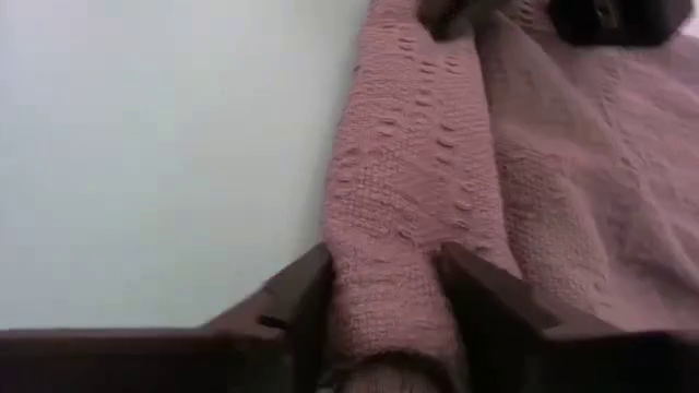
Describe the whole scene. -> A pink knitted fabric with rows of small holes runs from the top of the view down between two dark gripper fingers, and more of it spreads out on the right. The left side is a plain, pale surface. Another dark object, partly cut off, touches the fabric at the top.
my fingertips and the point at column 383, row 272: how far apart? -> Approximately 1.7 centimetres.
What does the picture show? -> A close, blurry view of a pink knitted cloth between dark gripper fingers, over a pale surface.
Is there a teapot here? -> No, there is no teapot in view.
